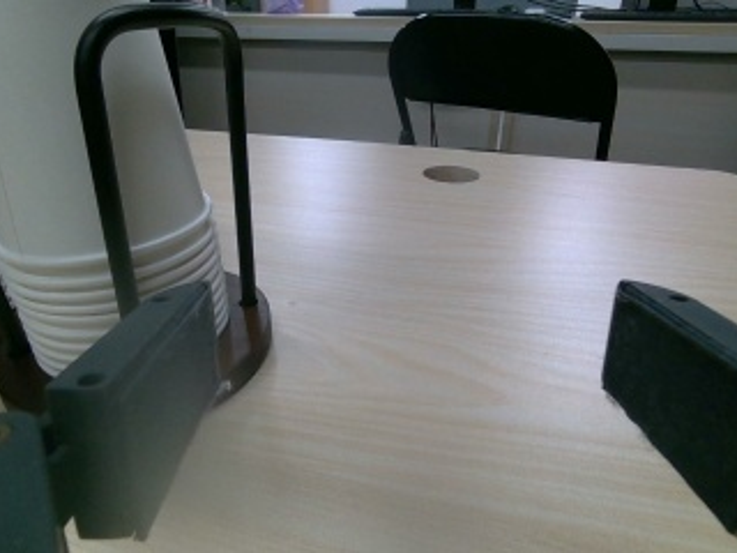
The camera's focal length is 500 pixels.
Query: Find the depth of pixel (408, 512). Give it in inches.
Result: 5.8 in
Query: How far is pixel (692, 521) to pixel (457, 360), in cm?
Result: 9.5 cm
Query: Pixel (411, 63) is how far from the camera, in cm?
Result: 98.7 cm
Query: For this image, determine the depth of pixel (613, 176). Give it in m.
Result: 0.433 m
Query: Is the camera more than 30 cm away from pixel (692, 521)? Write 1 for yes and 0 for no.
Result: 0
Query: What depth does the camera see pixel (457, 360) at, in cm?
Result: 21.1 cm
